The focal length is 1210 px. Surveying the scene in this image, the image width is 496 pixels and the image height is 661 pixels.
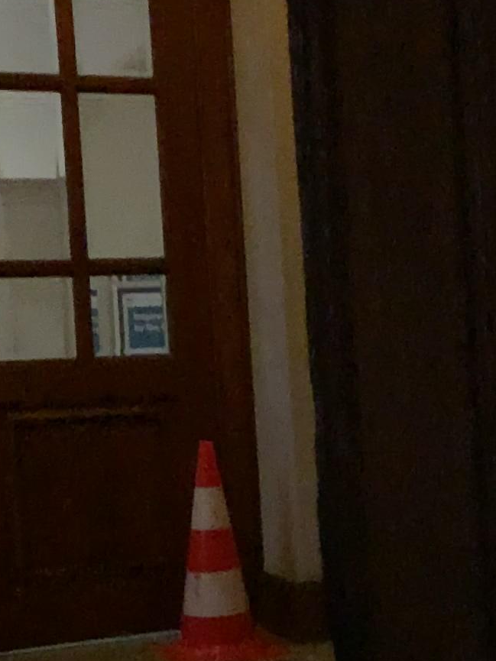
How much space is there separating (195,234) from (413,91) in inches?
132

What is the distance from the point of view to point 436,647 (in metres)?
1.33

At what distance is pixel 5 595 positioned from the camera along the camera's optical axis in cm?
436

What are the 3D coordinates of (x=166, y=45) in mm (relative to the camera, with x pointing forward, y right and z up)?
(4811, -322, 1118)

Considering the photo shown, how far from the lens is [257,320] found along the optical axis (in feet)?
15.2

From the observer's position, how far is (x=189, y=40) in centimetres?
477

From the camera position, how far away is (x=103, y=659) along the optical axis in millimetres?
4199

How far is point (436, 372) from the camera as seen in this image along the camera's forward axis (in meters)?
1.35

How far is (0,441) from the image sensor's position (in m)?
4.41

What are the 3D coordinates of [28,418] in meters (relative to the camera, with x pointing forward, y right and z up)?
(4.46, -0.81, -0.33)

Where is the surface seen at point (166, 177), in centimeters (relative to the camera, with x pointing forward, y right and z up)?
(478, -32, 60)

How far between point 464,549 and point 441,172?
1.38 ft

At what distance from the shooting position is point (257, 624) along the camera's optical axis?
15.0ft

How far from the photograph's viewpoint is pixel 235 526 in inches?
186
